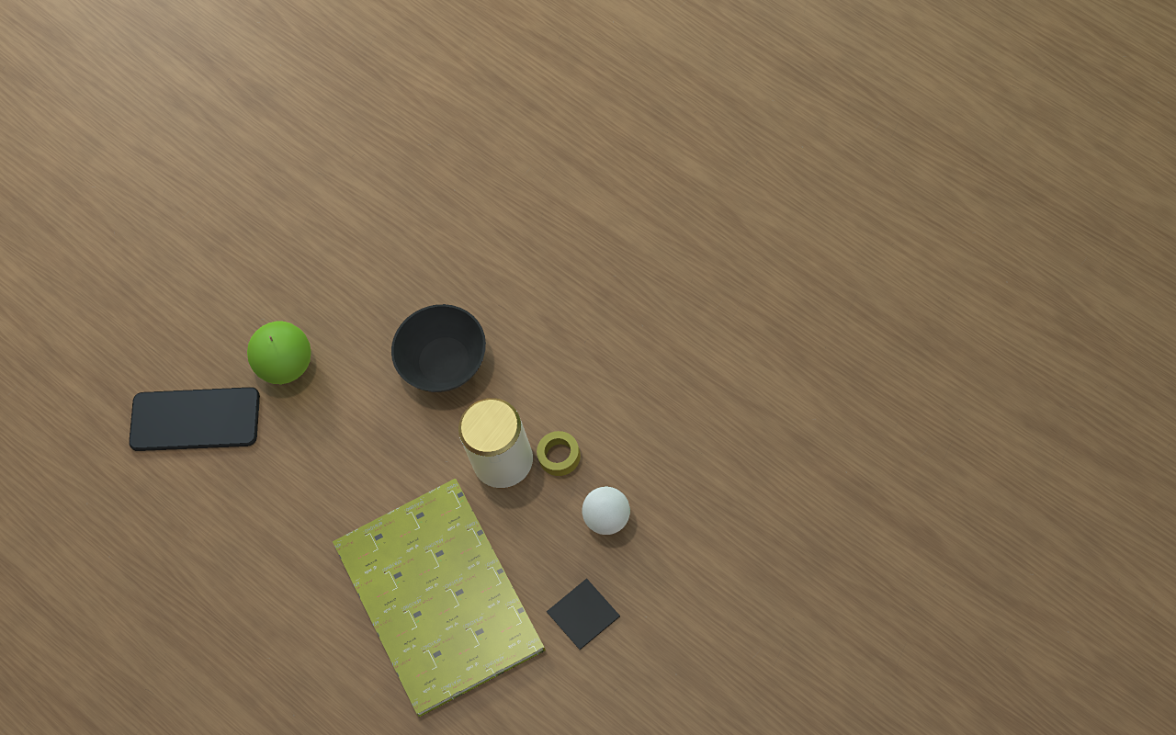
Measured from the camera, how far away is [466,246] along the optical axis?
2833mm

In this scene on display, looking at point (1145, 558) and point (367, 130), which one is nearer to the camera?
point (1145, 558)

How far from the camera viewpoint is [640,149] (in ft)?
9.392

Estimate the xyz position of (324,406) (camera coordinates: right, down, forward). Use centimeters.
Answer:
(-32.6, 4.8, 276.3)

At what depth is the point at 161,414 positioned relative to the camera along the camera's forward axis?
2775 millimetres

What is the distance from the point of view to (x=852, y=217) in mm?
2787

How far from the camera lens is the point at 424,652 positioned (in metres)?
2.600

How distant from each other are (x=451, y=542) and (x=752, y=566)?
1.177 feet

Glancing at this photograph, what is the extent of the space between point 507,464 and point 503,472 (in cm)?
2.0

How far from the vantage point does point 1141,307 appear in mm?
2691

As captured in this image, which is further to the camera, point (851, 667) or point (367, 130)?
point (367, 130)

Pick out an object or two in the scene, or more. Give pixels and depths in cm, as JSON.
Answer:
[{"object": "phone", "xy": [194, 419], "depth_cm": 276.7}, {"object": "bowl", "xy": [438, 348], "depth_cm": 277.3}]

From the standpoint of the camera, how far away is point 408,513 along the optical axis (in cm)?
267.5

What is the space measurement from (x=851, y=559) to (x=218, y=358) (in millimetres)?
833

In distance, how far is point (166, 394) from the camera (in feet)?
9.141

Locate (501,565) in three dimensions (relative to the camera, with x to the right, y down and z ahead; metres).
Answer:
(-0.103, 0.234, 2.635)

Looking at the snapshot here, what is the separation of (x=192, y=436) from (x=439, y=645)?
1.396 feet
